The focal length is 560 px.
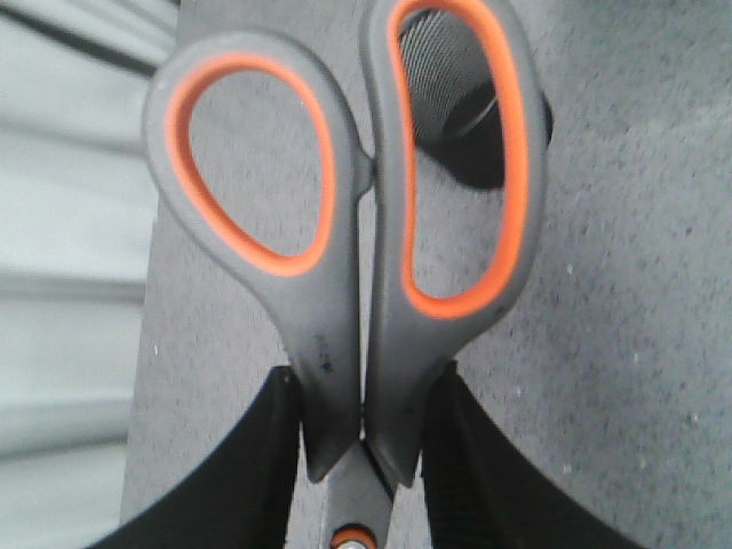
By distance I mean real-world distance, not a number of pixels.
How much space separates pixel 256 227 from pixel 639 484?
0.352 meters

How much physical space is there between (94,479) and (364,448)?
493mm

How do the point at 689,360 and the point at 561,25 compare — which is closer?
the point at 689,360

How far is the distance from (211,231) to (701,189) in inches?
12.39

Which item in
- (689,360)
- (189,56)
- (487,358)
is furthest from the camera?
(487,358)

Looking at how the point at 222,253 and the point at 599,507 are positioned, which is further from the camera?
the point at 599,507

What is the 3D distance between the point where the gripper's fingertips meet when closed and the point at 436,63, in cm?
25.7

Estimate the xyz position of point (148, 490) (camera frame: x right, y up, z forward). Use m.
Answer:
(-0.197, -0.215, 0.513)

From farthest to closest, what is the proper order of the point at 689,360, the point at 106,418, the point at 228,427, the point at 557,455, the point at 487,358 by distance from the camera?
the point at 106,418 → the point at 228,427 → the point at 487,358 → the point at 557,455 → the point at 689,360

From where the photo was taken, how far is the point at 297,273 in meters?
0.101

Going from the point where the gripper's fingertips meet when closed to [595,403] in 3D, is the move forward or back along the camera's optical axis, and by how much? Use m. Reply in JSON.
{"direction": "forward", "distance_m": 0.216}

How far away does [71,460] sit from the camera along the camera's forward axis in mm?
499

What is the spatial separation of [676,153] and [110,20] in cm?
53.7

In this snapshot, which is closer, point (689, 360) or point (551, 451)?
point (689, 360)

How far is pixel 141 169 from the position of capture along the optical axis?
57.9 centimetres

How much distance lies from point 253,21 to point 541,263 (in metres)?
0.387

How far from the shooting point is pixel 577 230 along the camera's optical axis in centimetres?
35.8

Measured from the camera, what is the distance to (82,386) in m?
0.504

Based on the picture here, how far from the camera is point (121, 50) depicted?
1.988 ft

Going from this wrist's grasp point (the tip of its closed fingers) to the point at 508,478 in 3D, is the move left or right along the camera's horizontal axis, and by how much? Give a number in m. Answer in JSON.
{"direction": "right", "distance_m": 0.019}

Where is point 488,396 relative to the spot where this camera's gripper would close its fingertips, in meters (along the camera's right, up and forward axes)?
(0.079, -0.061, 0.250)

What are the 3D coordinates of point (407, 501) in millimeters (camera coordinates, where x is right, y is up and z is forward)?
(28, -168, 383)

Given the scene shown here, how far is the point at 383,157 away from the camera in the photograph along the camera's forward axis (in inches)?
4.02

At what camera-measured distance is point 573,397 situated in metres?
0.339

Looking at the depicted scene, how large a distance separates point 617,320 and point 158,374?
0.407 m

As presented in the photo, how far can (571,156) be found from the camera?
369 millimetres

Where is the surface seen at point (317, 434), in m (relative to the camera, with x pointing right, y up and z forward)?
(-0.009, -0.035, 0.107)
